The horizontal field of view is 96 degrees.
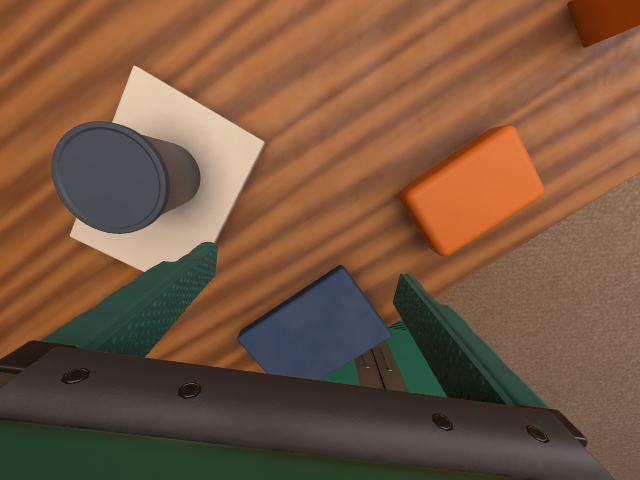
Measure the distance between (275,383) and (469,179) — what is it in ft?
1.231

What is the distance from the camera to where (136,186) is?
0.908 feet

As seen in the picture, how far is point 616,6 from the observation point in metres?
0.320

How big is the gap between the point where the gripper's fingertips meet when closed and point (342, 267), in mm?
226

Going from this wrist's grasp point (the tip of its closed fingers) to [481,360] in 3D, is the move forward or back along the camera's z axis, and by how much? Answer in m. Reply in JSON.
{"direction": "back", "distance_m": 0.090}

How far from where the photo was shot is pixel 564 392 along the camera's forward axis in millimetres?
1444

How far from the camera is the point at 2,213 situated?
0.410 meters

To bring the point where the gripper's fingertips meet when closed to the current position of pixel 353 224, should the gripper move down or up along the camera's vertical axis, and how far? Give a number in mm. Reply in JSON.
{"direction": "up", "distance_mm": 47}

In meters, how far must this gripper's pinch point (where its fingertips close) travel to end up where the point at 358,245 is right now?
0.241

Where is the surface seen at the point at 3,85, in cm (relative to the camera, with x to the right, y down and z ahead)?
(-40.2, -19.6, 36.8)

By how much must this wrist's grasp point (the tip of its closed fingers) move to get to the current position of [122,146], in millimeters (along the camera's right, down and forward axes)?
(-174, -111, 60)

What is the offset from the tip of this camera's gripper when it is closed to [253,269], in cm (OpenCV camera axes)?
(-9.3, 2.1, 23.6)

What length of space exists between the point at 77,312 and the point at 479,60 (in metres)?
0.685

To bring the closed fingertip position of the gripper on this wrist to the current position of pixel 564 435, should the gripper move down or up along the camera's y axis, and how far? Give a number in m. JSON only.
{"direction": "down", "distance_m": 0.024}

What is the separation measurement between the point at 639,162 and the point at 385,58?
1.307 ft

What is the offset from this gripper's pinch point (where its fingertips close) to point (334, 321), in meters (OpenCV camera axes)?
(0.030, 0.099, 0.232)

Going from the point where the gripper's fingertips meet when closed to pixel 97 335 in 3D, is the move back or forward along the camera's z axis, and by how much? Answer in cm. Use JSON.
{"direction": "back", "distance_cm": 11.6}

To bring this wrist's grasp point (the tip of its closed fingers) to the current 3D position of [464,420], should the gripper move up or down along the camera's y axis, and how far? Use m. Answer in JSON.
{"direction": "down", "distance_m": 0.019}

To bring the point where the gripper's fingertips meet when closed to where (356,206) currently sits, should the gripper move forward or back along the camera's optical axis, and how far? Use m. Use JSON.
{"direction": "forward", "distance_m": 0.216}

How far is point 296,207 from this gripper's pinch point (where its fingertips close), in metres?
0.227
